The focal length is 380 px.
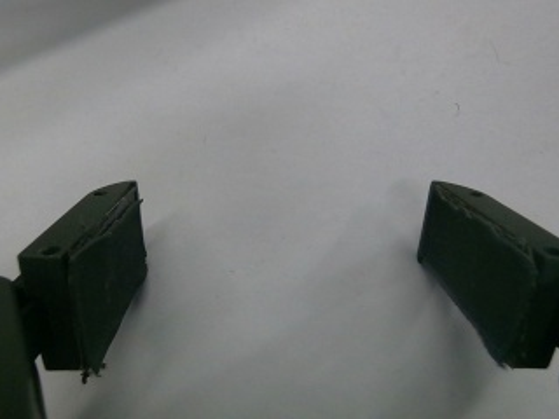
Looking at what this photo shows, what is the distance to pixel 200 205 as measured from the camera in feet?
0.367

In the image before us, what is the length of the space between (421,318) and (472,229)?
0.033 metres

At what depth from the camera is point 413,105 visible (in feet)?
0.436

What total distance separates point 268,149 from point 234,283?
0.045 meters

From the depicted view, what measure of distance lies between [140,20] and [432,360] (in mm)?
154

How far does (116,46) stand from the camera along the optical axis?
139 mm

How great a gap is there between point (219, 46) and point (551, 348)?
13.3 centimetres

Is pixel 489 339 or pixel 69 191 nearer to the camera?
pixel 489 339

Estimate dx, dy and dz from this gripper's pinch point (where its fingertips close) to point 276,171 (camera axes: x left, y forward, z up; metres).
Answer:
(0.005, 0.006, 0.014)

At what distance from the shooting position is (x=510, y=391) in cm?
9.3

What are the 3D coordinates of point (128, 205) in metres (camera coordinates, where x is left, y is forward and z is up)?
(0.034, 0.082, 0.001)

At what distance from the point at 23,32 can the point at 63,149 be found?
0.201 ft

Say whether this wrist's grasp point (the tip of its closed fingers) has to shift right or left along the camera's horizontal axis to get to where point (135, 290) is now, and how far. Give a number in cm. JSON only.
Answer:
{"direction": "left", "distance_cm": 3.9}

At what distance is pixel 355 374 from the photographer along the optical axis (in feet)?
0.308

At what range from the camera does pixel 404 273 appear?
0.348 feet

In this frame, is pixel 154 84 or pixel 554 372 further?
pixel 154 84

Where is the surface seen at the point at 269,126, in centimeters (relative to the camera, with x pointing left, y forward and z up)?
(0.3, 12.6, 2.8)

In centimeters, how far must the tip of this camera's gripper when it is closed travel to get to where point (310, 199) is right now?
0.8

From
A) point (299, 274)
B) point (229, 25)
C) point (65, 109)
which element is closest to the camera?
point (299, 274)

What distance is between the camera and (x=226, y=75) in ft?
0.443

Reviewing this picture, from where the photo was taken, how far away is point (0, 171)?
0.370ft

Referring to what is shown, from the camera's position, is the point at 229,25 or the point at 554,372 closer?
the point at 554,372

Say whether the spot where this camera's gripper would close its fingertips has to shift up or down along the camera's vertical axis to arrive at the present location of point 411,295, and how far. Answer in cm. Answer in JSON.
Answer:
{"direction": "down", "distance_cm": 2.1}

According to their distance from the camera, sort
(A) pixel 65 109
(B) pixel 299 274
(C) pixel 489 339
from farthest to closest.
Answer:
1. (A) pixel 65 109
2. (B) pixel 299 274
3. (C) pixel 489 339

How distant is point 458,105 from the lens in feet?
0.439

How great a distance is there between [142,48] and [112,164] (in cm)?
5.2

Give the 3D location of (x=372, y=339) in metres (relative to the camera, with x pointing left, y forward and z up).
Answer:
(-0.024, 0.098, -0.033)
